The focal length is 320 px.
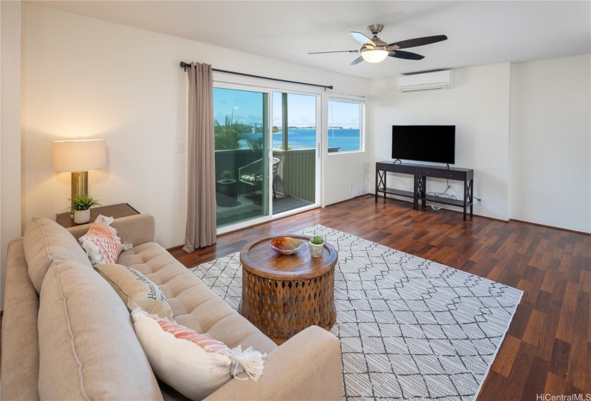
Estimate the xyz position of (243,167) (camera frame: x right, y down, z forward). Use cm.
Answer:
(-75, -48, 457)

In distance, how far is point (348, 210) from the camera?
576 centimetres

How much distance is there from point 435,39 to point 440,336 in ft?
8.05

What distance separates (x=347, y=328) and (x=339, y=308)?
26cm

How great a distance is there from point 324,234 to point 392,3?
2791 millimetres

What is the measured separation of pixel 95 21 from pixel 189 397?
11.3 ft

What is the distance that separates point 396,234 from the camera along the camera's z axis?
446 centimetres

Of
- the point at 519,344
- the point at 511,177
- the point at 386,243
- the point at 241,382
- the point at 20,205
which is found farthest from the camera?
the point at 511,177

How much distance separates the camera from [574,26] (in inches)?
125

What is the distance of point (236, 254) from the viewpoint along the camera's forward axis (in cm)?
374

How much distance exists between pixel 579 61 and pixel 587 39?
913 mm

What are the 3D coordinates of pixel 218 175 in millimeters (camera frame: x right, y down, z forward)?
(-1030, -332, 4301)

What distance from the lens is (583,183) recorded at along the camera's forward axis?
14.6 feet

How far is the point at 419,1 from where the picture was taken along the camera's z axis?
2.59 meters

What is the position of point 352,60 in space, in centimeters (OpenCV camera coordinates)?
(83, -207, 472)

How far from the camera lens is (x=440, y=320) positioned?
96.8 inches

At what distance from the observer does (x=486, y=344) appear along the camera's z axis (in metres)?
2.19

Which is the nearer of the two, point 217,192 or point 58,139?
point 58,139

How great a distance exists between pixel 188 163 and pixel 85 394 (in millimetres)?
3332

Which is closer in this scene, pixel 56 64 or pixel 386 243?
pixel 56 64

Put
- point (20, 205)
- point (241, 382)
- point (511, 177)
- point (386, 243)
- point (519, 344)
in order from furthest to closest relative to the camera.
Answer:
1. point (511, 177)
2. point (386, 243)
3. point (20, 205)
4. point (519, 344)
5. point (241, 382)

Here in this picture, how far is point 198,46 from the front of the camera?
3801 mm
